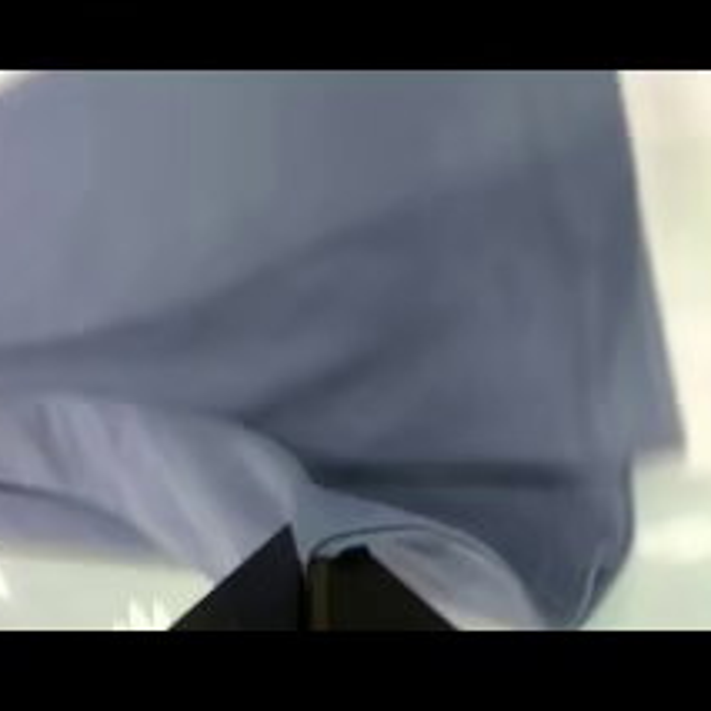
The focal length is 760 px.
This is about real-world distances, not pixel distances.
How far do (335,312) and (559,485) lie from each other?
0.089 metres

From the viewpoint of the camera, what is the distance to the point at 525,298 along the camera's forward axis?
22.7 cm

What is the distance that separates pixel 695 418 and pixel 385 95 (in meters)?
0.125

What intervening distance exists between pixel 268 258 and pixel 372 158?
0.048m

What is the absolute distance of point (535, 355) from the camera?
0.753 feet

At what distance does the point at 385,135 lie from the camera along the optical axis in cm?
23.1

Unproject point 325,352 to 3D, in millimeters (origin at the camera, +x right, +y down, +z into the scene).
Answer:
(-10, -1, 258)

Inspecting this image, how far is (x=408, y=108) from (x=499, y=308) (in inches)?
2.50

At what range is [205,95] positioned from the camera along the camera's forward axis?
25.5 centimetres

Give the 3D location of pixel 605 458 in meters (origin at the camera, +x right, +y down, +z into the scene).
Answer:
(0.073, 0.030, 0.228)

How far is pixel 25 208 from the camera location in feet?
0.984

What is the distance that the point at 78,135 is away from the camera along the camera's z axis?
282 millimetres

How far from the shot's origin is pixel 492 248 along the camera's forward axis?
227 mm

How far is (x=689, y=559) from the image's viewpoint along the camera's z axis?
0.735ft

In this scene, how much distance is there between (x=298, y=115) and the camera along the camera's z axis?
0.793 feet

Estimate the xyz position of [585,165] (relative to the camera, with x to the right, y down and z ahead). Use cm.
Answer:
(6.0, -5.0, 20.9)

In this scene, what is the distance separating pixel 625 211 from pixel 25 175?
222mm

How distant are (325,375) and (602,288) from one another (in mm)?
93
